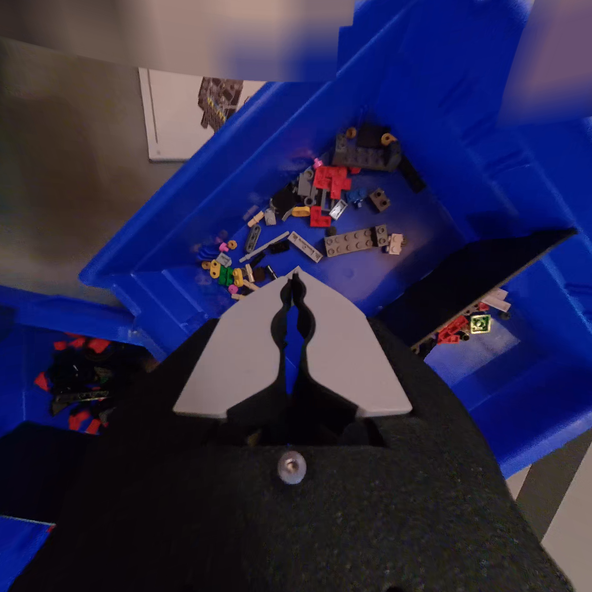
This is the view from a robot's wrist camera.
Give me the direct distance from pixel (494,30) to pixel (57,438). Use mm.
413 millimetres.
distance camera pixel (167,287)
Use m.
0.159 metres.
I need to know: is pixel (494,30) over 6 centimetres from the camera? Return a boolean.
True
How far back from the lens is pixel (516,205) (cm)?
14.8 centimetres.
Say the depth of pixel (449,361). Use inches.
9.0 inches.
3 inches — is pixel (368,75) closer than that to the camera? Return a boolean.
False
